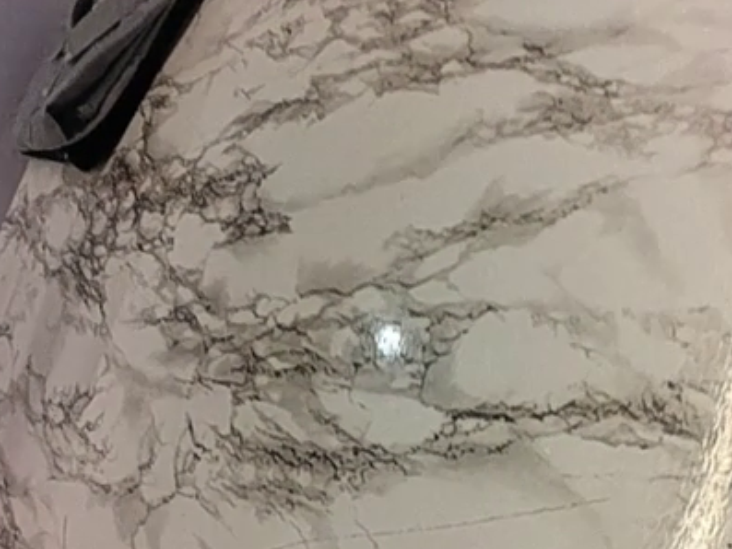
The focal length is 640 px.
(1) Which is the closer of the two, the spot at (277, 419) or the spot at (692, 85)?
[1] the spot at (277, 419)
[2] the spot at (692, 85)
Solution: 2
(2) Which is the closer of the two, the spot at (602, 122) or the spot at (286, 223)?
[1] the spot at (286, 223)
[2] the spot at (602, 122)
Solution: 2
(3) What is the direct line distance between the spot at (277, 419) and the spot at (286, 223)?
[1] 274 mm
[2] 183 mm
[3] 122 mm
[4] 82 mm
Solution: 3
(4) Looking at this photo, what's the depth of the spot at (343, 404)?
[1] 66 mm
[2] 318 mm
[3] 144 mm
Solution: 2
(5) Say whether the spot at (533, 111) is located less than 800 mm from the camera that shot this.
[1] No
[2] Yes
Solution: 2
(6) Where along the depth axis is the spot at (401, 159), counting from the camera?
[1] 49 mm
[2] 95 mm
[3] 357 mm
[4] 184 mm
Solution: 3
